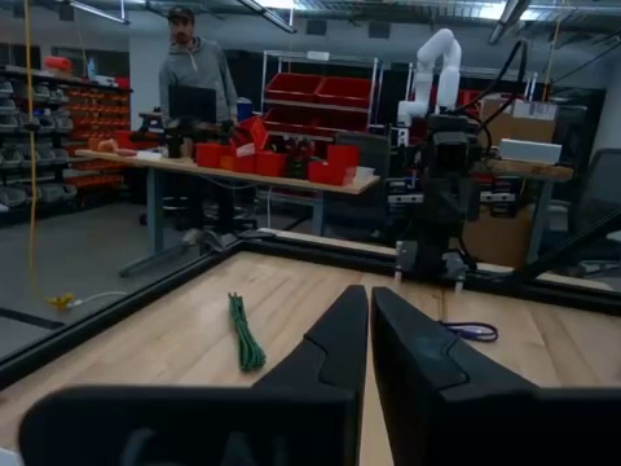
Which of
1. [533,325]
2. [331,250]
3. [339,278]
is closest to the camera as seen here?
[533,325]

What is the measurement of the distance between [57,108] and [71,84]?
30.3cm

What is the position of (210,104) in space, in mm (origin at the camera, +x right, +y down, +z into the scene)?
(-732, -949, 3147)

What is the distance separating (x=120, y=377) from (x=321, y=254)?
46.9 centimetres

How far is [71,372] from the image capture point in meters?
0.425

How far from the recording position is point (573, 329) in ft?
1.998

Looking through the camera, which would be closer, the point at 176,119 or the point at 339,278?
the point at 339,278

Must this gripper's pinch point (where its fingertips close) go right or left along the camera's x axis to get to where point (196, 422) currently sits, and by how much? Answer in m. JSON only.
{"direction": "left", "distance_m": 0.027}

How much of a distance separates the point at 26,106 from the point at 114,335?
472.8 cm

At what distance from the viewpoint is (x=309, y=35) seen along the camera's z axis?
4921 millimetres

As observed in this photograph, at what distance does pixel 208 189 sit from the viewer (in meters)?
3.389

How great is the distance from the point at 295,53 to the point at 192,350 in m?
5.000

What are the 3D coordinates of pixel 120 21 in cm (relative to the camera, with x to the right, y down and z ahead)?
(-221.2, -248.2, 504.9)

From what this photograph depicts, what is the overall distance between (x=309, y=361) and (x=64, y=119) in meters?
5.424

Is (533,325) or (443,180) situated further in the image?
(533,325)

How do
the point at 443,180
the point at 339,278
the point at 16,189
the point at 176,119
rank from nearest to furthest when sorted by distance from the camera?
1. the point at 443,180
2. the point at 339,278
3. the point at 176,119
4. the point at 16,189

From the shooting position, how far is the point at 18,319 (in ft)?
7.968

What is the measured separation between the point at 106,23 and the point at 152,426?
19.828 feet

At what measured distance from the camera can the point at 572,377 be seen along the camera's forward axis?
0.479 metres

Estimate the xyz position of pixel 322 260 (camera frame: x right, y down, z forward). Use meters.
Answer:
(0.026, 0.055, 0.823)

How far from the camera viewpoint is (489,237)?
7.700 ft

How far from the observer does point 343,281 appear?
2.402 feet

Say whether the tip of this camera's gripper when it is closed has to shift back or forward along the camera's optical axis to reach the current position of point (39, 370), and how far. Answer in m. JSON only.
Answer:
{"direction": "forward", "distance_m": 0.316}

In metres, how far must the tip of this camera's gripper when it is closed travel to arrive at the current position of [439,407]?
0.048

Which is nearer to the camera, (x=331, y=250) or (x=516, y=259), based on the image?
(x=331, y=250)

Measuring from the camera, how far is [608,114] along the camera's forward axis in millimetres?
4367

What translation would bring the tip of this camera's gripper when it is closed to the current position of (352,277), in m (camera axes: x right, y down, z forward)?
(0.061, 0.061, 0.649)
